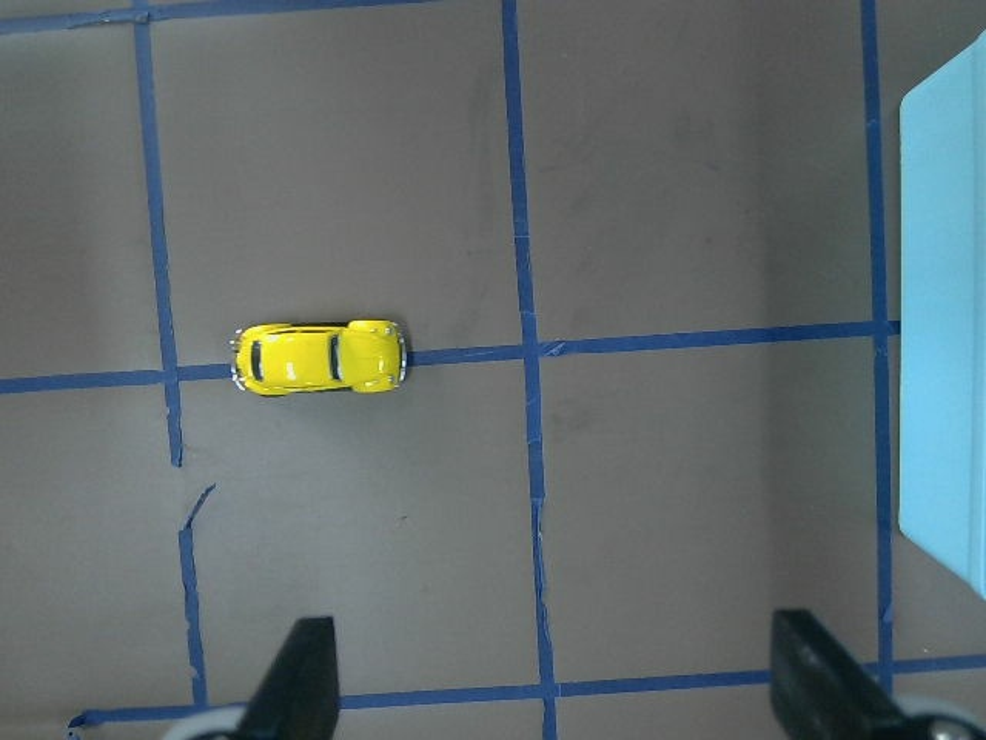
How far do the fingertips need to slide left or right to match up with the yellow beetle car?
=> left: 9.8cm
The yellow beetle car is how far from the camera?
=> roughly 44.7cm
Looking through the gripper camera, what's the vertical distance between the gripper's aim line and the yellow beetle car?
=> up: 4.1cm
